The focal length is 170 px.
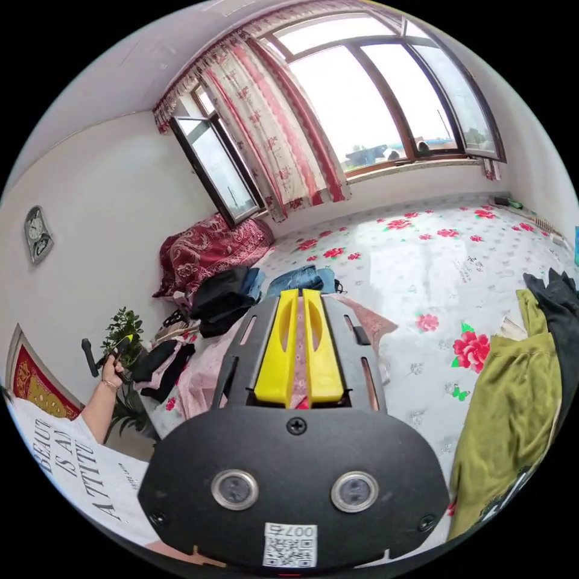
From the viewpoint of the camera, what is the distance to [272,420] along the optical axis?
0.045 meters

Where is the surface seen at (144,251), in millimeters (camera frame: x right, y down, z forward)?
(-1205, -352, 1047)

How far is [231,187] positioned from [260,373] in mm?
1785

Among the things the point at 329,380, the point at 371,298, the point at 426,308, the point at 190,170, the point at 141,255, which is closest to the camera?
the point at 329,380

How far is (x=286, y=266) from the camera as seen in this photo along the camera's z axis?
3.499ft

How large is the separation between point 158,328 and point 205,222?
0.960 metres

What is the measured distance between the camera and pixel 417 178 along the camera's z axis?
85.8cm

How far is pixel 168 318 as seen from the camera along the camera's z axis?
112.1 cm

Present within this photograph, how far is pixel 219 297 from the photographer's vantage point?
64.6cm

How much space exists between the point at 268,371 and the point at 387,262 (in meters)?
0.741

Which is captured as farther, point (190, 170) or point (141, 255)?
point (190, 170)

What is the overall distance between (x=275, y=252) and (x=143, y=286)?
1.139 meters

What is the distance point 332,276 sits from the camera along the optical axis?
598 mm

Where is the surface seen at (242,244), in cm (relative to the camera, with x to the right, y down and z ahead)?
(-42.2, -43.0, 137.4)

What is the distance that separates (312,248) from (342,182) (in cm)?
57.3

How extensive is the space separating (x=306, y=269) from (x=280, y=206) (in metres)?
0.961

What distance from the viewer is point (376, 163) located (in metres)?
1.028

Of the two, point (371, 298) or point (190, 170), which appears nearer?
point (371, 298)

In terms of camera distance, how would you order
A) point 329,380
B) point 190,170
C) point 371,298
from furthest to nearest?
point 190,170
point 371,298
point 329,380

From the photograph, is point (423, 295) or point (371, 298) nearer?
point (423, 295)

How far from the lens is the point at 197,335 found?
34.16 inches

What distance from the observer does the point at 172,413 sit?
0.467 metres

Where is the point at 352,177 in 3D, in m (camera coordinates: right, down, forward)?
(0.472, -0.903, 1.071)
